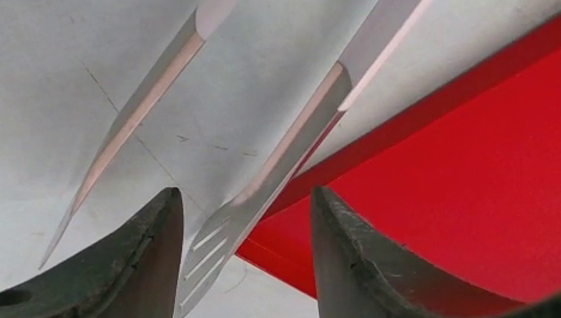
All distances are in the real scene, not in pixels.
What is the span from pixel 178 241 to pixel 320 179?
0.080 metres

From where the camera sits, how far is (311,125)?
0.160m

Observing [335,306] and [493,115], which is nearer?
[335,306]

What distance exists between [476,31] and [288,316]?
214mm

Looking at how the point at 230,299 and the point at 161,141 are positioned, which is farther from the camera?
the point at 230,299

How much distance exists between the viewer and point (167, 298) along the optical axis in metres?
0.112

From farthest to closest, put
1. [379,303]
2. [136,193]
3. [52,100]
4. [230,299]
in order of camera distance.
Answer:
[230,299] > [136,193] > [52,100] > [379,303]

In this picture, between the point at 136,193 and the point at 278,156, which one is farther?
the point at 136,193

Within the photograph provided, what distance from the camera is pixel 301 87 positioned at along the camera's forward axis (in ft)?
0.558

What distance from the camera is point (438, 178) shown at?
0.193 m

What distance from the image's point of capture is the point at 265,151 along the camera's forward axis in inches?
7.80

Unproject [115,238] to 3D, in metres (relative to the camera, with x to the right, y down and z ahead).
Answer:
(-0.033, 0.015, 0.101)

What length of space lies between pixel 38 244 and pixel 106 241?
224 millimetres

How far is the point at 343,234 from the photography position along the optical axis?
0.337ft

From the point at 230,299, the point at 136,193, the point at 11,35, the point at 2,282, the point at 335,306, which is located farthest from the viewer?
the point at 2,282

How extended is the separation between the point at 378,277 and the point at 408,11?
7.5 cm

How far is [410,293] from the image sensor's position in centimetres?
7.4

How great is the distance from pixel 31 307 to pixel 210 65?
11.6cm

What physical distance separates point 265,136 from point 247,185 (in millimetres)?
27

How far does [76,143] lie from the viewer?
21.1 cm

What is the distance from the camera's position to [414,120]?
0.168 m

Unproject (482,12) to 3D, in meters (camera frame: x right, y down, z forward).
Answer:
(0.054, -0.040, 0.140)

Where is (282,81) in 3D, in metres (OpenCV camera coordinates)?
(0.000, -0.026, 0.169)
